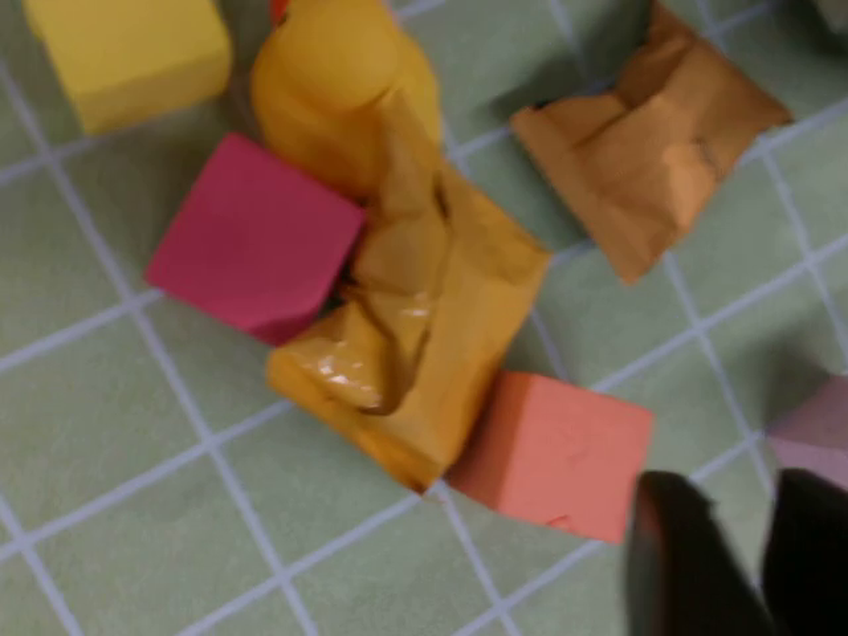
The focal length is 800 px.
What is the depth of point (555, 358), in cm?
23.9
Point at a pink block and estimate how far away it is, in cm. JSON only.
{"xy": [255, 248], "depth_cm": 17.8}
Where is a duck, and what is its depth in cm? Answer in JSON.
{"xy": [337, 58], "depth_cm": 18.3}
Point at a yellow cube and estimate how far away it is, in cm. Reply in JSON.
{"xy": [134, 60], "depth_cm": 17.3}
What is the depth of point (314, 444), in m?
0.217
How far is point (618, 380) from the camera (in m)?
0.246
